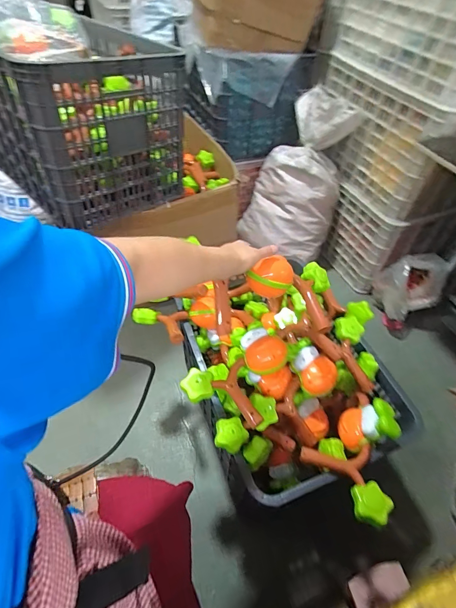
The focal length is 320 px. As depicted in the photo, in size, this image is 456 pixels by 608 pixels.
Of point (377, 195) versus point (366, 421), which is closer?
point (366, 421)

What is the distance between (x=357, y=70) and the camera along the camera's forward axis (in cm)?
111.7

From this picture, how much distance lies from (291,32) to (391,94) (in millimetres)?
418

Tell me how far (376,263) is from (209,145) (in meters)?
0.858

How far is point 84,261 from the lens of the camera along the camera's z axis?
0.211 m

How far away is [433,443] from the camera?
980 millimetres

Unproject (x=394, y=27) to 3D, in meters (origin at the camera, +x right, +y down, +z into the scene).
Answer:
(0.512, -0.847, 0.991)

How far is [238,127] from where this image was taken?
4.473 feet

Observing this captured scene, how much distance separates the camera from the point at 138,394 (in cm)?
110.6

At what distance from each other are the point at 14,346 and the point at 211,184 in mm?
1257

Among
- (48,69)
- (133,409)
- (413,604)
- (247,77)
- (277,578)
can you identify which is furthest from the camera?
(247,77)

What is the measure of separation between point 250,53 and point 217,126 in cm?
28.2

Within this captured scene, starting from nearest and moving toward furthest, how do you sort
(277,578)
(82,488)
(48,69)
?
(82,488)
(48,69)
(277,578)

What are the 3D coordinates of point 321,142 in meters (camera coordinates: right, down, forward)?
(0.365, -0.633, 1.266)

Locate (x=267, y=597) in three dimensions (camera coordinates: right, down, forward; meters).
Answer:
(0.098, 0.721, 0.790)

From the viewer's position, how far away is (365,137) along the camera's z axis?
3.909 feet

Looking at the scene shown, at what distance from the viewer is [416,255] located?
49.59 inches

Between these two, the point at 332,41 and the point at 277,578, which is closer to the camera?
the point at 277,578

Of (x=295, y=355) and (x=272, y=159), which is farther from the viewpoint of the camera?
(x=272, y=159)

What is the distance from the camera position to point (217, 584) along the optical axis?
31.56 inches

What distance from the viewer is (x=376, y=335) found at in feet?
4.486

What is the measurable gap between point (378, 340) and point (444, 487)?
1.925 feet

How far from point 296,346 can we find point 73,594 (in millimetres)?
559
